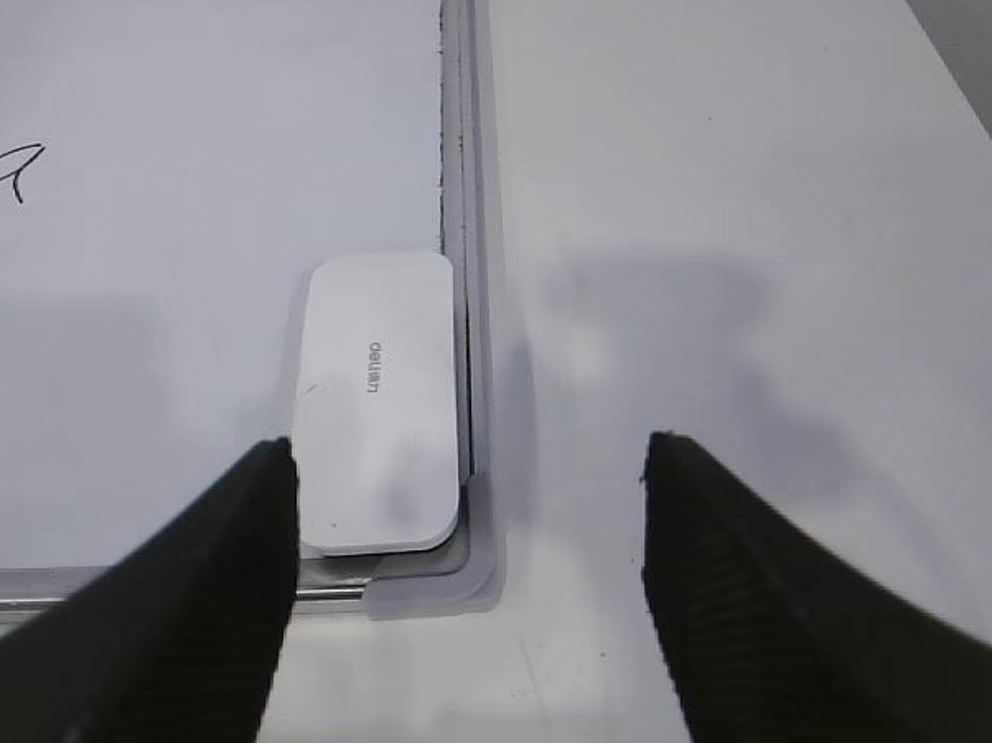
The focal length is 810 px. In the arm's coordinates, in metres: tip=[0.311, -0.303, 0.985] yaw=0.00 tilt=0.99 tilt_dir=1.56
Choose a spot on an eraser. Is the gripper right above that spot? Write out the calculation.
Eraser: pixel (379, 401)
Going straight down, the gripper lands at: (456, 688)
Offset right in the picture ≈ -0.028 m
Offset up in the picture ≈ 0.094 m
Picture right, in the arm's axes = (cos(yaw), sin(yaw)) = (cos(0.00), sin(0.00)) = (1.000, 0.000)
Picture up, in the arm's axes = (-sin(yaw), cos(yaw)) = (0.000, 1.000)
Move = offset right × picture right + offset up × picture up = -0.028 × (1.000, 0.000) + 0.094 × (0.000, 1.000) = (-0.028, 0.094) m
Goal = tip + move = (0.311, -0.303) + (-0.028, 0.094) = (0.283, -0.209) m
Length of the move = √((-0.028)² + 0.094²) = 0.098 m
Lined up (within 0.02 m)? 0.098 ≥ 0.02, so no
